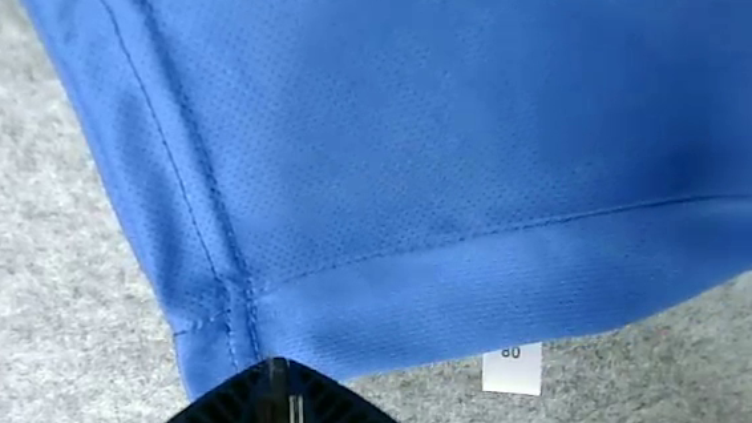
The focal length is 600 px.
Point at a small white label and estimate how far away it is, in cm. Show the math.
Location: (513, 369)
Opposite edges: (481, 369), (542, 369)
Size in pixels = 542 - 481 = 61 px
Physical size ≈ 1.6 cm
Distance from the camera = focal length · physical size / size in pixels = 600 · 1.6 / 61 = 15.7 cm
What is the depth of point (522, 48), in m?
0.120
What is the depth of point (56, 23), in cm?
11.6
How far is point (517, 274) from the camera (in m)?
0.138
